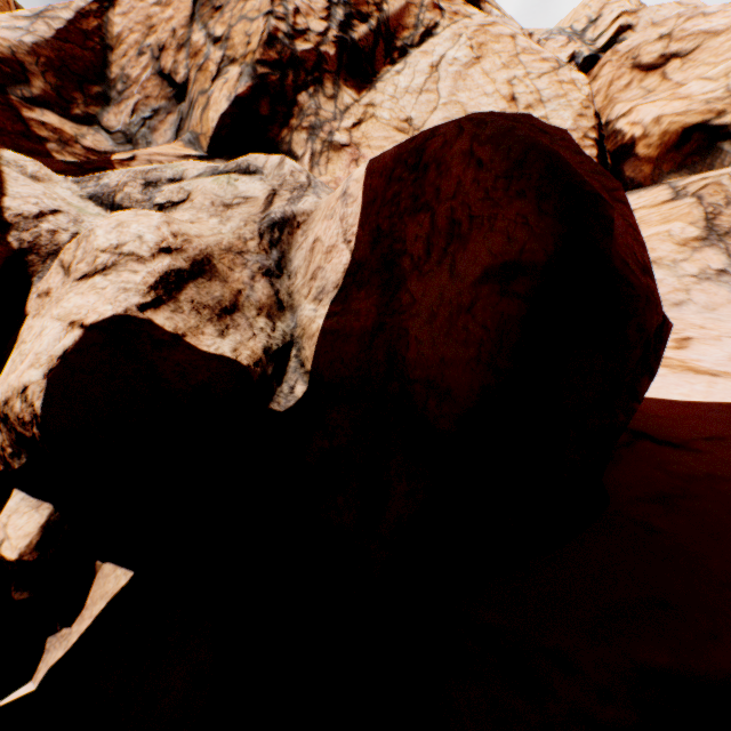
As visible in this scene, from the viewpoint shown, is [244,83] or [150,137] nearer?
[244,83]

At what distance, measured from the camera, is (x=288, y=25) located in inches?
546

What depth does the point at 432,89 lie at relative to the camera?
15484mm

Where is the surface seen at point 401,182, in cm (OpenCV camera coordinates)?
(38, -193, 384)

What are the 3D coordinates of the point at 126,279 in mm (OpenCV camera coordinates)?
(-2501, -901, 3820)

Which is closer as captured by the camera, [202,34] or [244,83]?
[244,83]

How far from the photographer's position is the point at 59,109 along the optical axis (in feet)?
50.5

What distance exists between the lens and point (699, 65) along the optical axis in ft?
46.5

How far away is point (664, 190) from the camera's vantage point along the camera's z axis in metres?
11.9

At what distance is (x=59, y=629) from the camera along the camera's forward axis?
13.7ft

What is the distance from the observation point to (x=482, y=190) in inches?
110

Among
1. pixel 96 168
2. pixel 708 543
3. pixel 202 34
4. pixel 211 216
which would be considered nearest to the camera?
pixel 708 543

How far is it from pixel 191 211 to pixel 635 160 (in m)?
16.0

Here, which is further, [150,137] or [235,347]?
[150,137]

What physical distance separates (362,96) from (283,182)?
12.8 metres

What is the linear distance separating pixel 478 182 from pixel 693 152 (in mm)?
14643

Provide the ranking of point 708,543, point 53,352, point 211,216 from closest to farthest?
point 708,543
point 53,352
point 211,216

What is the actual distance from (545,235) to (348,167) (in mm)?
12830

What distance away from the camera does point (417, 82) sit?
15.6 m

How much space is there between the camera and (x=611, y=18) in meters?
18.7

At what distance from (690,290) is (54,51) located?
81.5ft

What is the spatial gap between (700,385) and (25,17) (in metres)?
26.4

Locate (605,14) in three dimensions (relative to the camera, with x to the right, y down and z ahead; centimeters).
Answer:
(1248, -1823, 1897)
